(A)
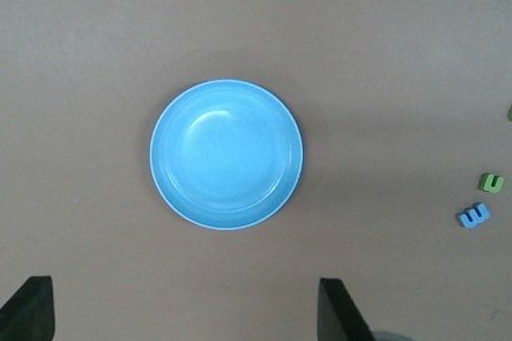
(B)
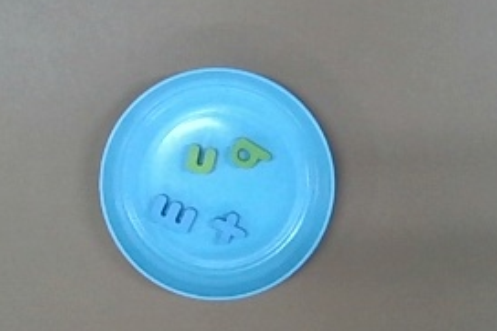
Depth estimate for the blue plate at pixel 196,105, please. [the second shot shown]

About 61.3cm.

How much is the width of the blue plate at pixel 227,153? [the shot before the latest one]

About 20.2cm.

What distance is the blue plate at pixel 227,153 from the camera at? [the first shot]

About 60.7cm.

